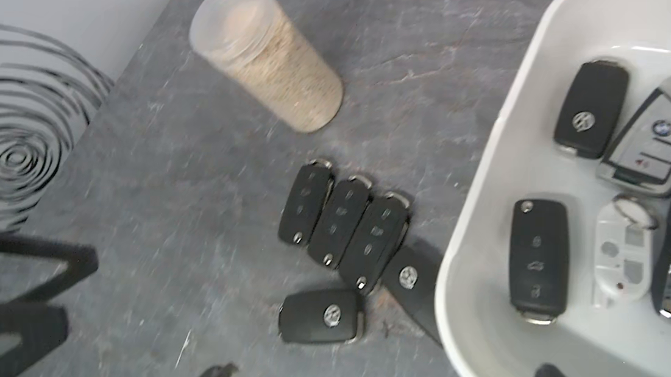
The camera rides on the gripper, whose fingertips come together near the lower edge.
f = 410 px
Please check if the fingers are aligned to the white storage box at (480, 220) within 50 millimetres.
No

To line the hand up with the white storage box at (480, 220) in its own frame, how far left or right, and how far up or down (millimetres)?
It's 55 millimetres right and 55 millimetres down.

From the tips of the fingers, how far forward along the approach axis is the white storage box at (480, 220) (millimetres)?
Around 128 millimetres forward.

